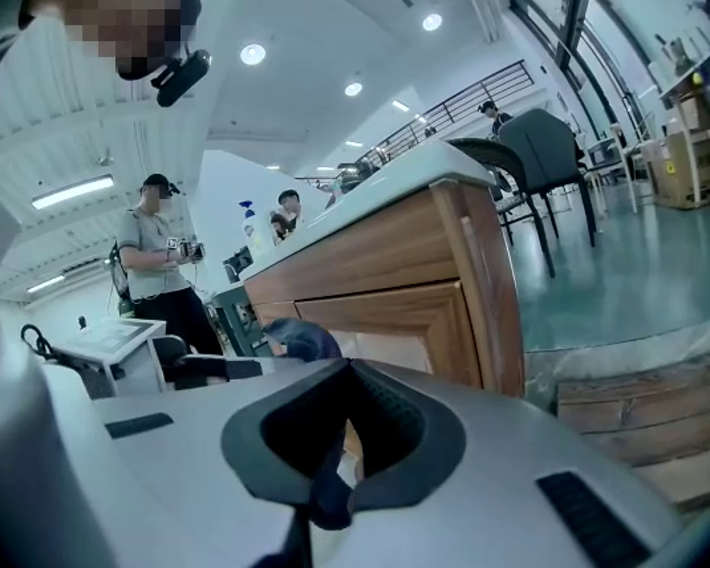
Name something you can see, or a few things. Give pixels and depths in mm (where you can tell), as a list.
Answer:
- cloth (301, 340)
- door panel (398, 311): 187 mm

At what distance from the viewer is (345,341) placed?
285 millimetres

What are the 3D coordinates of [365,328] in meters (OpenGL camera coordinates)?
(0.013, -0.053, -0.237)

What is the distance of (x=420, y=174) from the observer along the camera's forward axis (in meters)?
0.120

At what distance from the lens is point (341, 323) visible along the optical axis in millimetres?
264

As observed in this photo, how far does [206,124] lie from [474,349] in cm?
294.2

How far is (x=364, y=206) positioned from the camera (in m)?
0.162

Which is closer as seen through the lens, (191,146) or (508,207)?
(508,207)

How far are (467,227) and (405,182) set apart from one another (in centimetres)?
5.5

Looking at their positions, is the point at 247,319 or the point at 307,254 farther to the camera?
the point at 247,319

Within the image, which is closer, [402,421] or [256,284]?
[402,421]

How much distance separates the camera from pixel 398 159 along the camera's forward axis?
0.409 feet

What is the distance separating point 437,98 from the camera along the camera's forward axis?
387.9 centimetres

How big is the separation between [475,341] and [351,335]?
6.38 inches

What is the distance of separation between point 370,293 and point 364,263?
34mm

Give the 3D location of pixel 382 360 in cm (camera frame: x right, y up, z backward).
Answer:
(3.5, -9.6, -24.4)

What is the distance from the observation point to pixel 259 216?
1.702ft

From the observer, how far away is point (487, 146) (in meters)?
0.471
